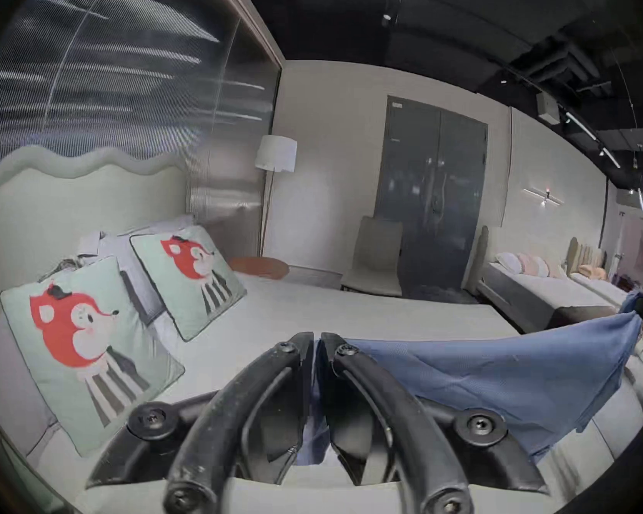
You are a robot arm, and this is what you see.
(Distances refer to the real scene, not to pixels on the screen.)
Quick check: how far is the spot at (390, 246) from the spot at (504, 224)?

212 cm

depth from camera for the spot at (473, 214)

241 cm

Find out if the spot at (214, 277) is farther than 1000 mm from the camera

Nope

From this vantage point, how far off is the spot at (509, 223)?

234 cm

